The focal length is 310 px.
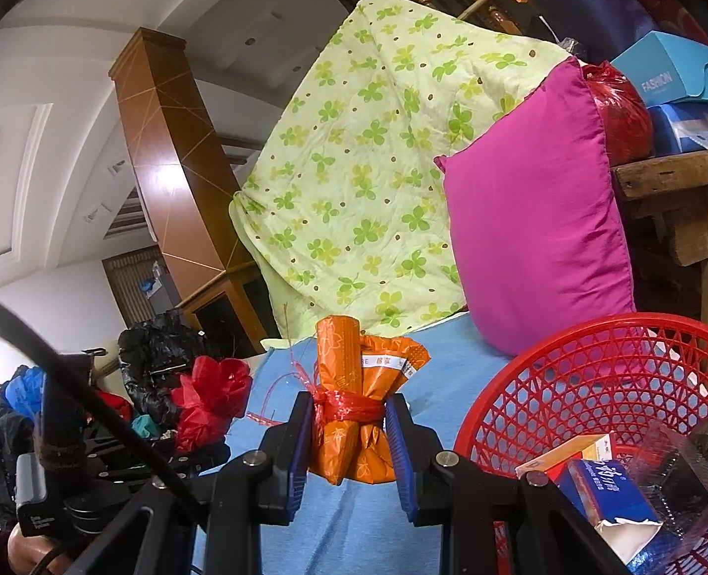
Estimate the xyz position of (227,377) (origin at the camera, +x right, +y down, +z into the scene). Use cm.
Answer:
(-10.6, 7.3, 23.2)

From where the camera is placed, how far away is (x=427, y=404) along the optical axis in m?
0.447

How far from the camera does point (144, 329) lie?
1.095 m

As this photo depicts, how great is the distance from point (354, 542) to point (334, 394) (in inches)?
9.79

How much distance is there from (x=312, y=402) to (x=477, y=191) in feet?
1.262

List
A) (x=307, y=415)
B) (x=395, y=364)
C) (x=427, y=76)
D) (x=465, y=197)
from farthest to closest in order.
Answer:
(x=427, y=76)
(x=465, y=197)
(x=395, y=364)
(x=307, y=415)

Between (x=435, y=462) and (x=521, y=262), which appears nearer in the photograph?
(x=435, y=462)

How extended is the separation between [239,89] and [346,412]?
3393mm

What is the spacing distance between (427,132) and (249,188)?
89.8 cm

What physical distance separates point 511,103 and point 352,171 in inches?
29.10

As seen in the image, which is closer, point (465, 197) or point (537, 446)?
point (537, 446)

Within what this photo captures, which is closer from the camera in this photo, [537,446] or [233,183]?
[537,446]

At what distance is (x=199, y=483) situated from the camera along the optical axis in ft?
0.211

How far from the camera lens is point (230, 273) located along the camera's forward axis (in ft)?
4.008

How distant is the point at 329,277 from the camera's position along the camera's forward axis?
1140 millimetres

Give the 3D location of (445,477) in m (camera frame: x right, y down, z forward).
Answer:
(0.025, 0.050, 0.067)

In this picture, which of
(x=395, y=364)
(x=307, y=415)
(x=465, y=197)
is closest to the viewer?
(x=307, y=415)

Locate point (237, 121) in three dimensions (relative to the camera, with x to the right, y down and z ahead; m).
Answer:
(-1.335, -1.986, 3.015)

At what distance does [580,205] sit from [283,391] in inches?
31.42

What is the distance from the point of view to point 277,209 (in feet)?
4.156

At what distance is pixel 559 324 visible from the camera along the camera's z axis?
0.285m

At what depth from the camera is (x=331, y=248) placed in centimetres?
118.4

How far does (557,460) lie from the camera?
16.4cm
